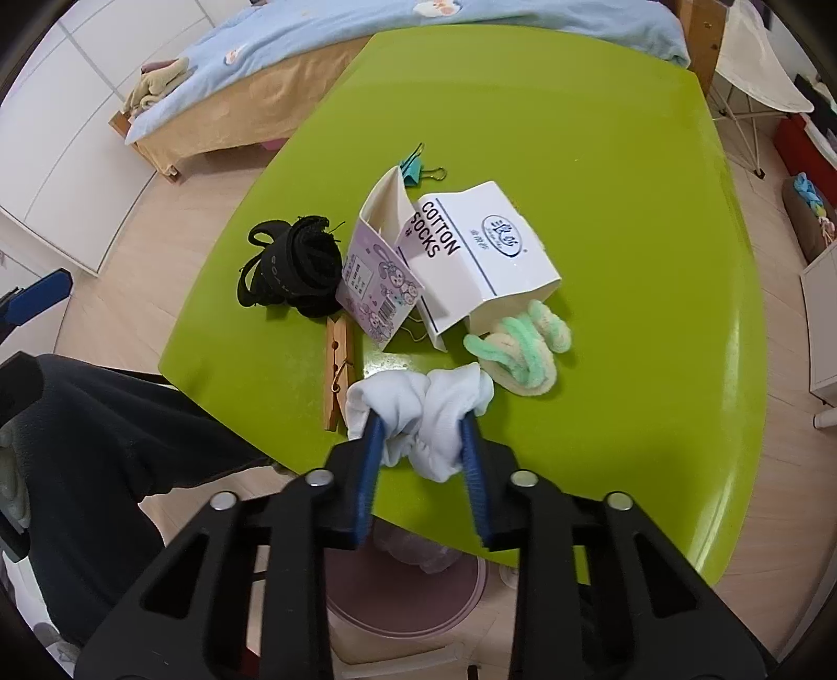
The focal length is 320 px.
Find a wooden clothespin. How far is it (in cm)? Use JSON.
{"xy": [338, 331], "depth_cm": 16.2}
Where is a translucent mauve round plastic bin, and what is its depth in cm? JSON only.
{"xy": [385, 596], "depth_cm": 34.0}
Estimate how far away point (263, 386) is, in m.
0.178
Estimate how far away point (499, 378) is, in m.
0.140
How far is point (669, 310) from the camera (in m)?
0.141
